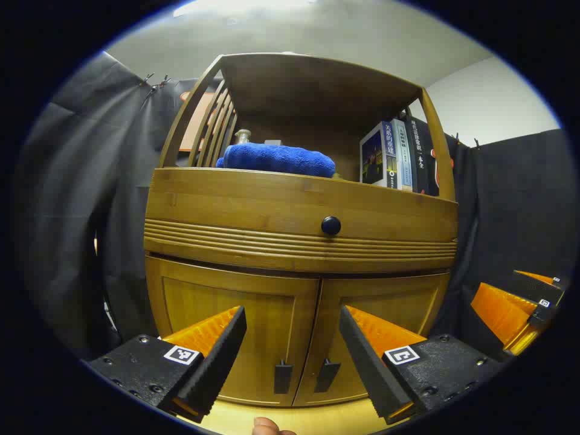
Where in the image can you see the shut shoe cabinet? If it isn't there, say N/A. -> x=295, y=339
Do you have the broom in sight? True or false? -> false
